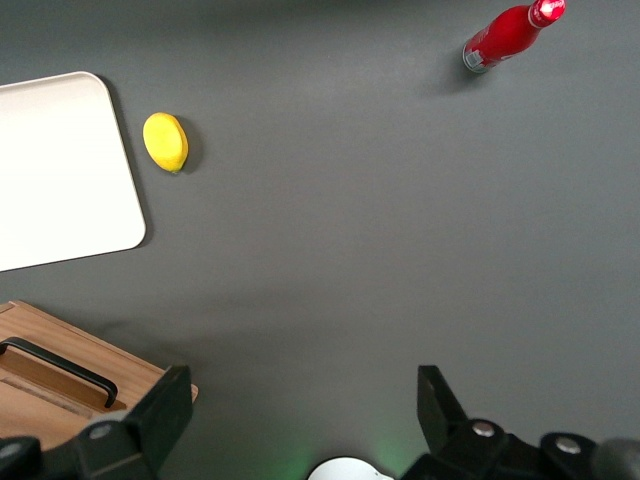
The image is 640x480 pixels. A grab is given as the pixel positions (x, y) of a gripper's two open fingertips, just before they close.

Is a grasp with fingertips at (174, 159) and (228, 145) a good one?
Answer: No

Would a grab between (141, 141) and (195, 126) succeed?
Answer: Yes

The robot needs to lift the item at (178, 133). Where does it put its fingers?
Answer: [[145, 150], [196, 134]]

